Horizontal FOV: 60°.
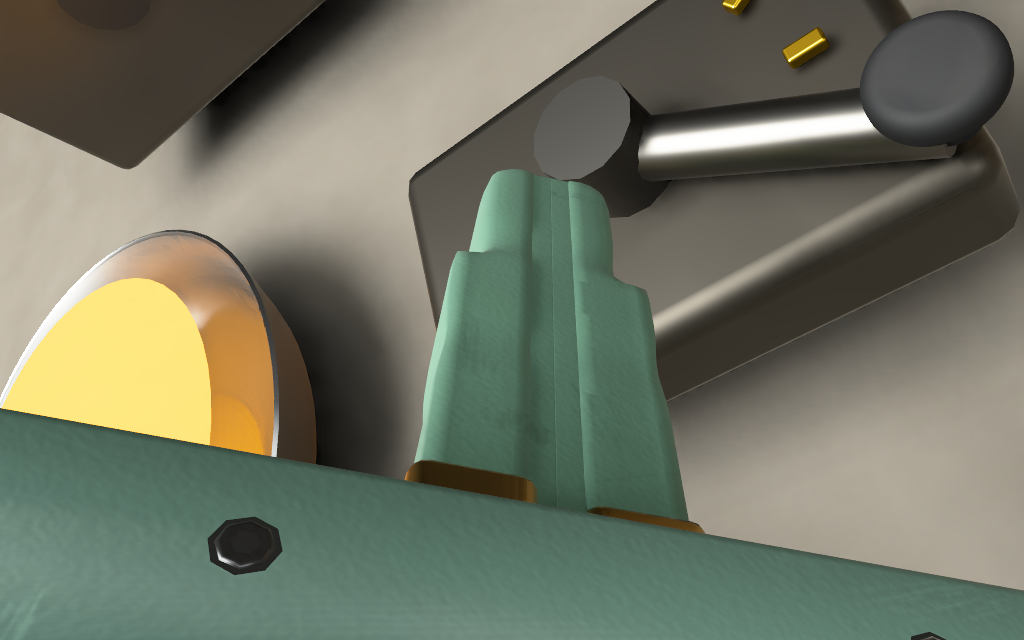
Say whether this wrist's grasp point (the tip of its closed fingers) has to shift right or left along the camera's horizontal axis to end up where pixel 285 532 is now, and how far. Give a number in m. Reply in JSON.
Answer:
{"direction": "left", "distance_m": 0.020}

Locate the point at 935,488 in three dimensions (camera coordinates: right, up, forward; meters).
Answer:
(0.111, -0.044, 0.231)

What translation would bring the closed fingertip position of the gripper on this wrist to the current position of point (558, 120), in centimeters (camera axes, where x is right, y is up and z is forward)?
(0.7, 3.4, 6.8)

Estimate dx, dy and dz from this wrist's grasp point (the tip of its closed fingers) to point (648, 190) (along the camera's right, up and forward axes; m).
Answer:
(0.030, 0.016, 0.069)

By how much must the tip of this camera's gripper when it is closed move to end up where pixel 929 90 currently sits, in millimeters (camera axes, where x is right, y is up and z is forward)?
(71, 26, 7)

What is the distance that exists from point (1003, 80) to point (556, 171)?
9.7 cm

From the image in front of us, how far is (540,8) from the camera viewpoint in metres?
0.376

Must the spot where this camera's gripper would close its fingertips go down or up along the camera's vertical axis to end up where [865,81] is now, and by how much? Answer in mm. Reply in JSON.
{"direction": "up", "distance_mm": 29}

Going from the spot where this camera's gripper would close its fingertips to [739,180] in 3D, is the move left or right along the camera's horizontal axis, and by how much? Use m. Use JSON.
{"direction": "right", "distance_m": 0.051}

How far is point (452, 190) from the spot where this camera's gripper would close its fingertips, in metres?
0.123

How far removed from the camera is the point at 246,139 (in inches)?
19.10

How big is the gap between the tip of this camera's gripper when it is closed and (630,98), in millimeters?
73

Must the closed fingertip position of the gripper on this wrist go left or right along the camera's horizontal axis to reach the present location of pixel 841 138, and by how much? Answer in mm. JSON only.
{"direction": "right", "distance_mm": 64}

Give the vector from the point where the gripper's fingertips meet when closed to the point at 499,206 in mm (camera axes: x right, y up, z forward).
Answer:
(-6, 1, -19)

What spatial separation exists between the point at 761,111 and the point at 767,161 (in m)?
0.011

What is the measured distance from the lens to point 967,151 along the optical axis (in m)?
0.183

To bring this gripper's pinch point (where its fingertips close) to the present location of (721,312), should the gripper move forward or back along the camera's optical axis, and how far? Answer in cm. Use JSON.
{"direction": "forward", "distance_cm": 5.6}

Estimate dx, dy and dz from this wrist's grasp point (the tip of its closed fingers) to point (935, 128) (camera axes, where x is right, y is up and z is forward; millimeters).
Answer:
(72, 18, 6)

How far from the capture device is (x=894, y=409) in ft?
0.796

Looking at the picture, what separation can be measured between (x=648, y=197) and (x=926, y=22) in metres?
0.077
